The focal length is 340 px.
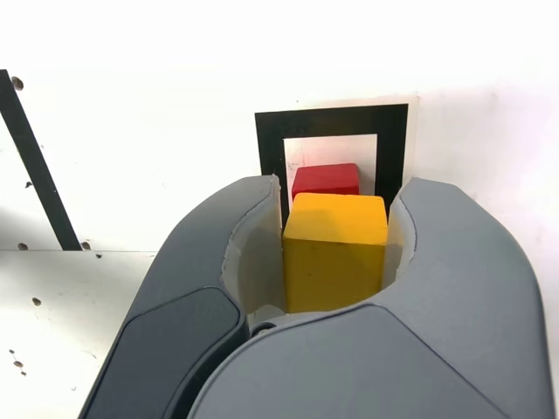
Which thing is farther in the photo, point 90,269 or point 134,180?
point 90,269

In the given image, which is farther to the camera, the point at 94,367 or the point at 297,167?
the point at 94,367

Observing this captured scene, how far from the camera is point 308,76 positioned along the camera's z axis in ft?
0.695

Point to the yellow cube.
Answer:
[336, 249]

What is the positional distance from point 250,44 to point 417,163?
133mm

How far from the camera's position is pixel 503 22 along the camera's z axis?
18.6 centimetres

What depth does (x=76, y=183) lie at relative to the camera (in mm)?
270

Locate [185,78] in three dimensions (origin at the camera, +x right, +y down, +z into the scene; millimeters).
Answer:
(-60, -86, 222)

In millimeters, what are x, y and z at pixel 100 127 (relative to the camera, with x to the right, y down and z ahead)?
(-128, -60, 245)

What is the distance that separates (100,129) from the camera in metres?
0.247

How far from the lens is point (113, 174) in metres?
0.262

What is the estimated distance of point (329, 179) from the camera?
0.700ft

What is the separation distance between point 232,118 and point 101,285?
20.8 cm

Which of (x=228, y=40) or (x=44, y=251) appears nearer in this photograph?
(x=228, y=40)

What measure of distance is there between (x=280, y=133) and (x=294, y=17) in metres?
0.070

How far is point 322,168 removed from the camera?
0.231 metres

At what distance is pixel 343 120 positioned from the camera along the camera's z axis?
22.1 centimetres

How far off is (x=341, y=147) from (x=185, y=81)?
4.42 inches
